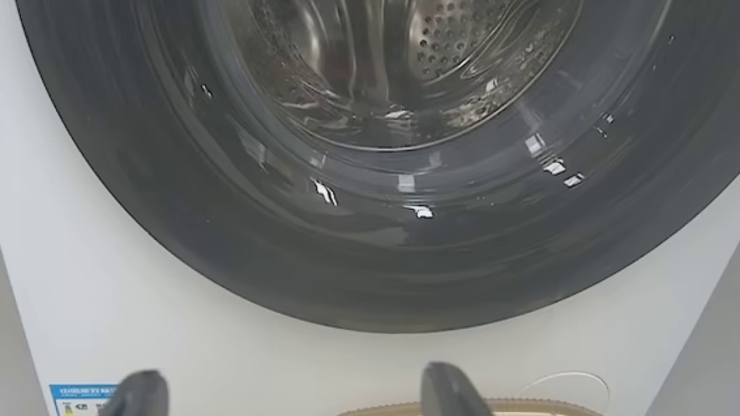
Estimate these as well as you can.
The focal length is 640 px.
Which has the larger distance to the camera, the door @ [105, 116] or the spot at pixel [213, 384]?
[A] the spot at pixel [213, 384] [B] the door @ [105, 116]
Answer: A
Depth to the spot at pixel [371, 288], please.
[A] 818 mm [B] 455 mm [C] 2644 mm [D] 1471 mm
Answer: B
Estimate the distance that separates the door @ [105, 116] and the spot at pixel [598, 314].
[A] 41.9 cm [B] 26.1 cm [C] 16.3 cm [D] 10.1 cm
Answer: A
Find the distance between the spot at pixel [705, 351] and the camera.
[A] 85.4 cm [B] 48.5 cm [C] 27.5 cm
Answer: A
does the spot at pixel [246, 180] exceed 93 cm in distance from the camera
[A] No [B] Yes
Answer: A
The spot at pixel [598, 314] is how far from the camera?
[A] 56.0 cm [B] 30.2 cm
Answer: A
